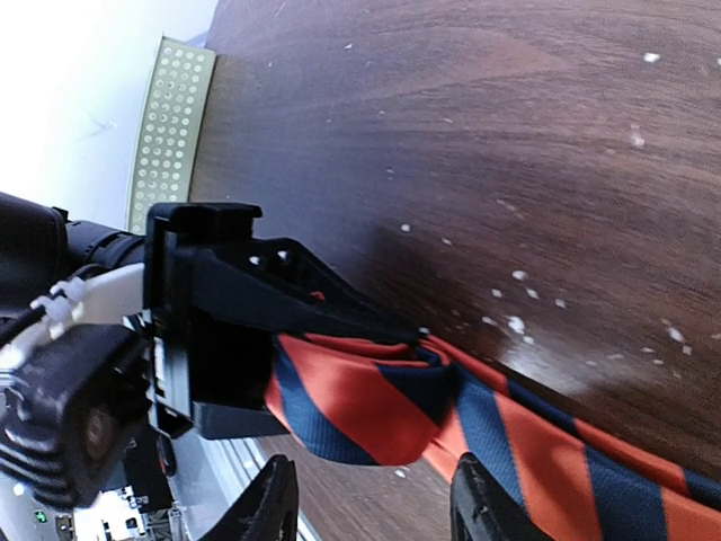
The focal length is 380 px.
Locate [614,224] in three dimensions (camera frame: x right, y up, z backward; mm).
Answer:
(67, 12, -88)

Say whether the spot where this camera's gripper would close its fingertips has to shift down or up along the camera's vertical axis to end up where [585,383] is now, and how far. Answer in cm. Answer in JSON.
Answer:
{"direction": "up", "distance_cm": 2.2}

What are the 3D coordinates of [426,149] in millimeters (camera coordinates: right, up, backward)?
(24, 47, -145)

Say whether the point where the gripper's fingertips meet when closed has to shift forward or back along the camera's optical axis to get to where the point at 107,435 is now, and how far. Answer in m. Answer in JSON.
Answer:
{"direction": "back", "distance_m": 0.017}

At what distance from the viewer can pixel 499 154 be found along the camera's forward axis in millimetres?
118

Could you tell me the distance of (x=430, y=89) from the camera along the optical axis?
0.467 feet

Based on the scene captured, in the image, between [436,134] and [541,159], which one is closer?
[541,159]

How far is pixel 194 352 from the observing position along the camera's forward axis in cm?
12.6

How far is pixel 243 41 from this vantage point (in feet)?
1.154

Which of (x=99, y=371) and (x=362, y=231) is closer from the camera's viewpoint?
(x=99, y=371)

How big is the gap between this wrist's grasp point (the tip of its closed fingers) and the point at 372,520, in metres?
0.099

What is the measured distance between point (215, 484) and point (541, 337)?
41.4 centimetres

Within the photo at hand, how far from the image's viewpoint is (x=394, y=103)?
0.160 m

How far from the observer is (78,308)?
0.090 metres

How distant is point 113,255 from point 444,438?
163 mm

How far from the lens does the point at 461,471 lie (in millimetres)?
83

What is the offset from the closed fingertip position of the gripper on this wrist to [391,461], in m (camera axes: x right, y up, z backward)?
(0.007, -0.010, -0.025)

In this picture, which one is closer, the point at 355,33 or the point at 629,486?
the point at 629,486

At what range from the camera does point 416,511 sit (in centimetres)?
14.0

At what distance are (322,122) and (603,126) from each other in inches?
6.15

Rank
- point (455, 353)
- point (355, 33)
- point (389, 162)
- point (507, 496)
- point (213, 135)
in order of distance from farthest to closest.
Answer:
point (213, 135) → point (355, 33) → point (389, 162) → point (455, 353) → point (507, 496)

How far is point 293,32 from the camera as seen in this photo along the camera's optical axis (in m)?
0.251

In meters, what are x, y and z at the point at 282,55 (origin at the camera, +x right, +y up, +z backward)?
(-0.065, 0.165, -0.262)

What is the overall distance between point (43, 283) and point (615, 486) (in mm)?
220

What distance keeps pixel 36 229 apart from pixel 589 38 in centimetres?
22.1

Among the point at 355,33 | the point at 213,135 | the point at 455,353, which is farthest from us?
the point at 213,135

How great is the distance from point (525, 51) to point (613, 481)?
135 mm
